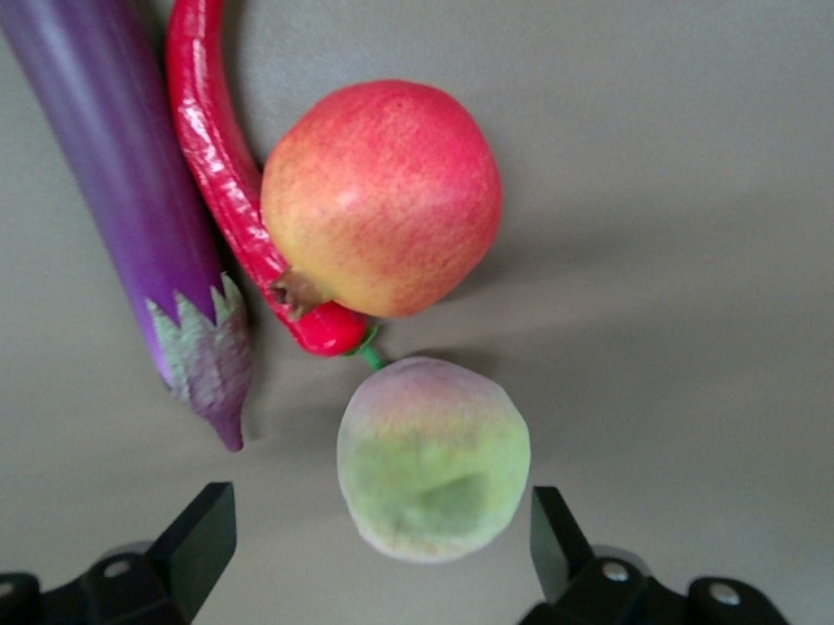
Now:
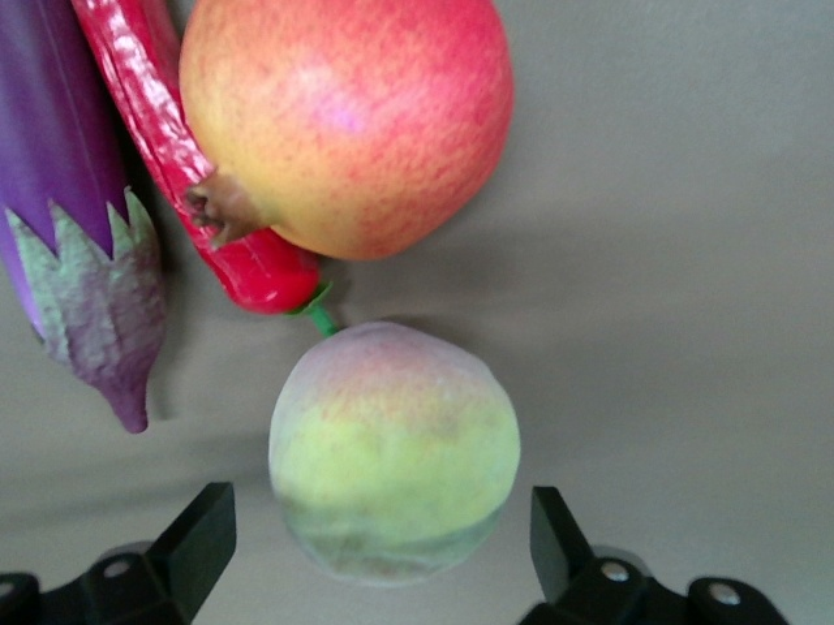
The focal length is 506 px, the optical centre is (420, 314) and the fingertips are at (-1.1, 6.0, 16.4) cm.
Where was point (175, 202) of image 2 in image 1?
[257, 281]
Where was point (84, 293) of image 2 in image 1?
[198, 352]
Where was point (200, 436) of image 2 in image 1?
[282, 451]
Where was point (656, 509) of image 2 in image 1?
[663, 499]
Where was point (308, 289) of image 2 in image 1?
[358, 336]
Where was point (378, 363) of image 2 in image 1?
[414, 394]
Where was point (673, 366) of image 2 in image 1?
[671, 374]
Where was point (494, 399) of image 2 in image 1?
[505, 416]
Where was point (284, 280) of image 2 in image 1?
[340, 331]
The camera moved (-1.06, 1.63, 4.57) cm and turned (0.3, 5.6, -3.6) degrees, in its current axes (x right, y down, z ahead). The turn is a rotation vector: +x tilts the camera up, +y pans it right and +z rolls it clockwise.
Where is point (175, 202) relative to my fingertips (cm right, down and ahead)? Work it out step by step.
In image 1: (257, 281)
Lens distortion: small
Corrected for the turn = (257, 281) rotated by (-0.3, -5.6, 3.6) degrees = (203, 270)
Disparity in y = 270 − 202 = 68 px
Pixels from centre = 270 − 314 = -44 px
Depth = (focal length × move down − pixels from centre × move ahead) ÷ disparity = (506 × 1.63 − (-44) × 4.57) ÷ 68 = (824.78 − (-201.08)) ÷ 68 = 1025.86 ÷ 68 = 15.1 cm
Right of the camera = (x − centre x) × depth ÷ focal length = (175 − 420) × 15.1 ÷ 506 = -7.3 cm
Down from the camera = (y − centre y) × depth ÷ focal length = (202 − 314) × 15.1 ÷ 506 = -3.3 cm
From the fingertips = (right, down, depth) − fingertips = (-7.3, -3.3, 15.1) − (-1.1, 6.0, 16.4) = (-6.2, -9.3, -1.3) cm
Is that point where the fingertips would close? no
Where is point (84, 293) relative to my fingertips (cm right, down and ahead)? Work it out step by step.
In image 1: (198, 352)
Lens distortion: small
Corrected for the turn = (198, 352) rotated by (-0.3, -5.6, 3.6) degrees = (134, 340)
Disparity in x = 134 − 84 = 50 px
Pixels from centre = 134 − 420 = -286 px
Depth = (focal length × move right − pixels from centre × move ahead) ÷ disparity = (506 × (-1.06) − (-286) × 4.57) ÷ 50 = (-536.36 − (-1307.02)) ÷ 50 = 770.66 ÷ 50 = 15.4 cm
Right of the camera = (x − centre x) × depth ÷ focal length = (84 − 420) × 15.4 ÷ 506 = -10.2 cm
Down from the camera = (y − centre y) × depth ÷ focal length = (293 − 314) × 15.4 ÷ 506 = -0.6 cm
From the fingertips = (right, down, depth) − fingertips = (-10.2, -0.6, 15.4) − (-1.1, 6.0, 16.4) = (-9.1, -6.6, -1.0) cm
Is that point where the fingertips would close? no
